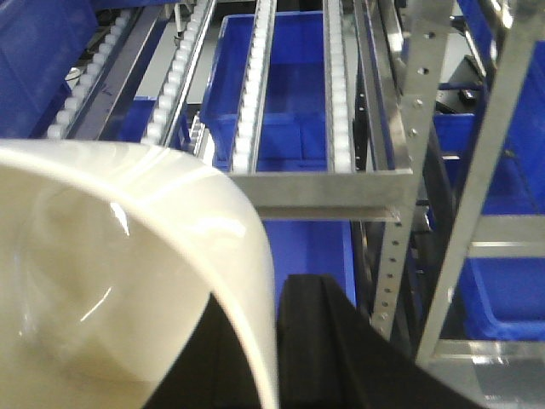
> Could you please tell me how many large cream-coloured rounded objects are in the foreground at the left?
There is one large cream-coloured rounded object in the foreground at the left.
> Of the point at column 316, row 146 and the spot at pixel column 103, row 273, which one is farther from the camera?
The point at column 316, row 146 lies farther out.
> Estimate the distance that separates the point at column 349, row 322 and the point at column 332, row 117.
I'd say 57.3 cm.
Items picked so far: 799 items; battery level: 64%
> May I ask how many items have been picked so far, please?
799 items
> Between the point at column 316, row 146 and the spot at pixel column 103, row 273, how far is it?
roughly 101.7 cm
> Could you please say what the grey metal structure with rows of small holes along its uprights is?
It appears to be a metal shelving rack with perforated uprights.
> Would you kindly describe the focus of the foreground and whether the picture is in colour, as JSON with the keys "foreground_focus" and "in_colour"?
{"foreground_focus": "blurry", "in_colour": true}
